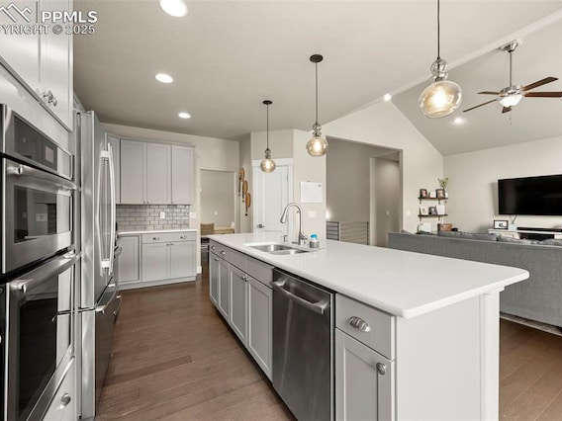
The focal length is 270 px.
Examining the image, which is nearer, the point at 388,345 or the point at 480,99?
the point at 388,345

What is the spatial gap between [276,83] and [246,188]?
99.1 inches

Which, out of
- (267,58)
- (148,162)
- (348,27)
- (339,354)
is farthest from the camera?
(148,162)

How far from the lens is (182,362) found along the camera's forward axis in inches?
87.8

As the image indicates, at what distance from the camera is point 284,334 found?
5.19ft

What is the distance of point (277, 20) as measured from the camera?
2.09m

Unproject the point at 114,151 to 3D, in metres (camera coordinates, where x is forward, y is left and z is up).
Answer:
(4.21, 2.55, 0.90)

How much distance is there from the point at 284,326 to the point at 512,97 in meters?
4.26

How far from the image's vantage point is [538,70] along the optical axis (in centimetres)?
415

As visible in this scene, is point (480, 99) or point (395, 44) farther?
point (480, 99)

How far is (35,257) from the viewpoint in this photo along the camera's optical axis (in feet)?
3.16

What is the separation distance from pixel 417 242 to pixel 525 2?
8.67ft

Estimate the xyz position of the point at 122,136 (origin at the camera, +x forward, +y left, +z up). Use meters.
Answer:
(4.40, 2.54, 1.18)

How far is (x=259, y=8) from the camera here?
1.97m

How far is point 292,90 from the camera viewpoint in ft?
11.0

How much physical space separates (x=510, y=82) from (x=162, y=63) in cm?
514

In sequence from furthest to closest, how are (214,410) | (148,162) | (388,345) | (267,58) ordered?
1. (148,162)
2. (267,58)
3. (214,410)
4. (388,345)

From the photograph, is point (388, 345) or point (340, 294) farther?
point (340, 294)

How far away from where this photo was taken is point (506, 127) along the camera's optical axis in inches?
221

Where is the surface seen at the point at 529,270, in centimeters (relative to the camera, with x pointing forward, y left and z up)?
(253, -243, -58)

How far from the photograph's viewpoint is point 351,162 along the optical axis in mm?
7919

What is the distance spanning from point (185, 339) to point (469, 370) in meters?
2.33

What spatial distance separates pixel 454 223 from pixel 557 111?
10.4 ft
